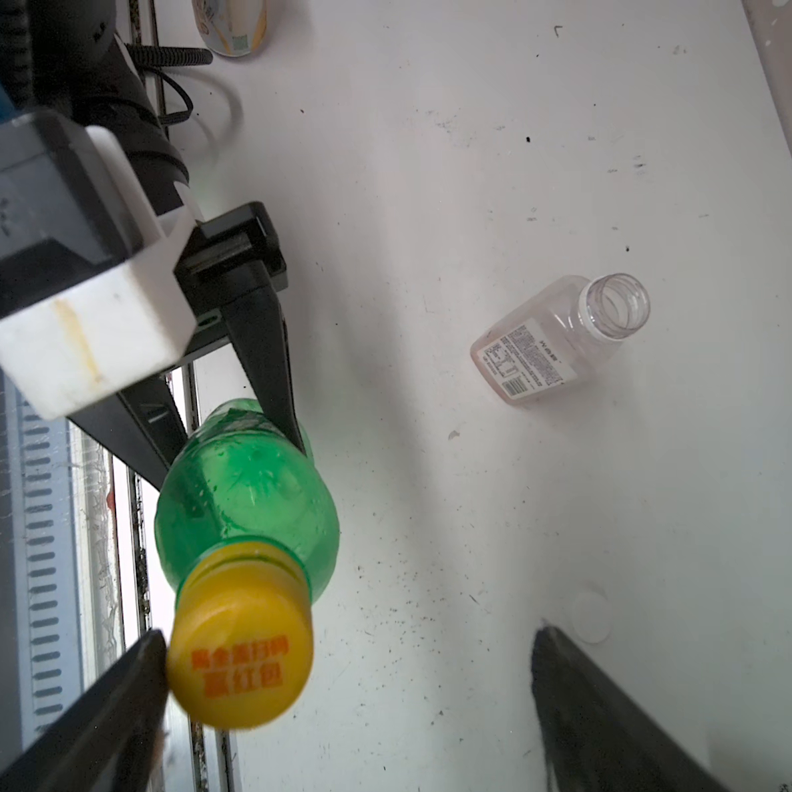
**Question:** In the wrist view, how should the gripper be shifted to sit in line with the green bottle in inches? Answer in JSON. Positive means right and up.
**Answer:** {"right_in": -0.9, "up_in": 0.3}

